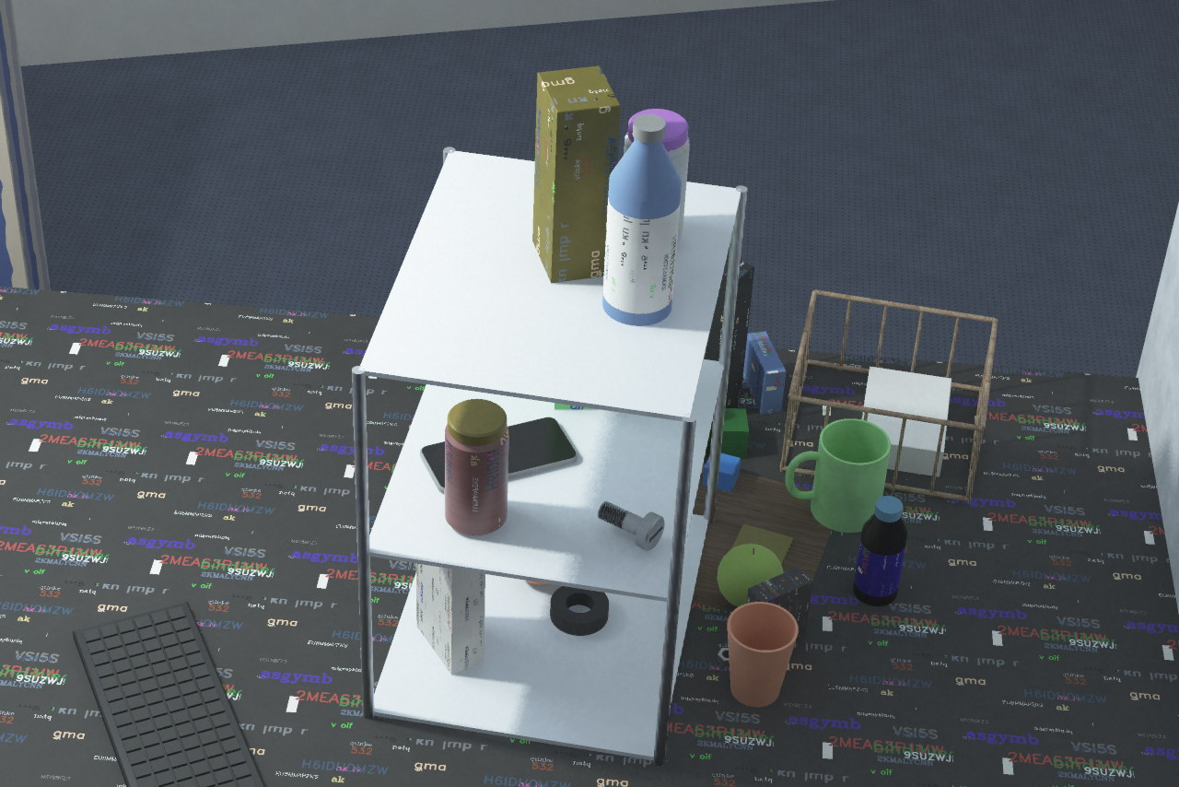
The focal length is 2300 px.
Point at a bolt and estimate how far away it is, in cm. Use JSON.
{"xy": [635, 524], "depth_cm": 231.7}
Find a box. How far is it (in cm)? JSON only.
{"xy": [764, 373], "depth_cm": 284.4}
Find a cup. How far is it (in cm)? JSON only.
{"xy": [759, 651], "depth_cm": 242.3}
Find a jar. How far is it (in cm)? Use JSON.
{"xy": [476, 467], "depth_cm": 226.8}
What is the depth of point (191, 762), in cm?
237.6
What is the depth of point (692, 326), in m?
2.235
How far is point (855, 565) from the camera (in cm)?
267.2
